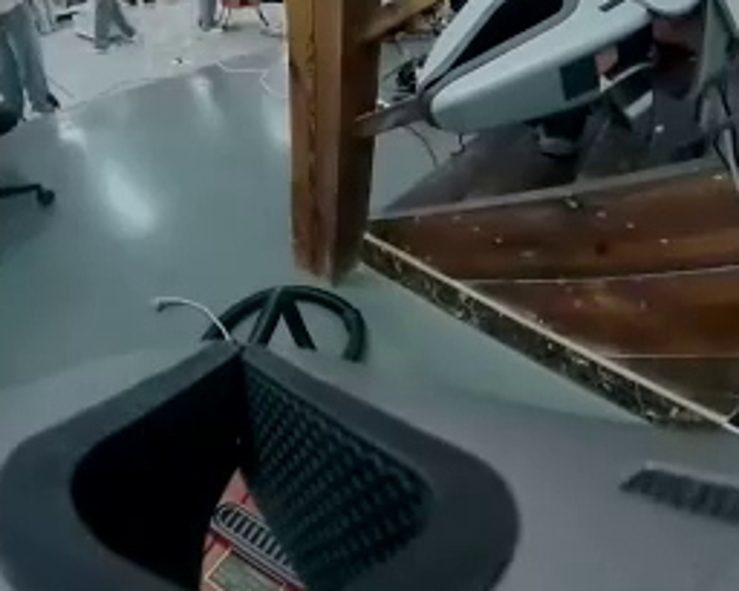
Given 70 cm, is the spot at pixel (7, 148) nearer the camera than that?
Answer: No.
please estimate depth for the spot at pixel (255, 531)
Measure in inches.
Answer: Around 16.6 in.
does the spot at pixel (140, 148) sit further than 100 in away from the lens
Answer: No.
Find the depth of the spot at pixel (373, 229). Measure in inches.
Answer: Around 49.6 in.
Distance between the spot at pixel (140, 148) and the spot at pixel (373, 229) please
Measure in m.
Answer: Around 1.252 m.
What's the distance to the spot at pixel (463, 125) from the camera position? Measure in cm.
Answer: Around 19.0 cm.
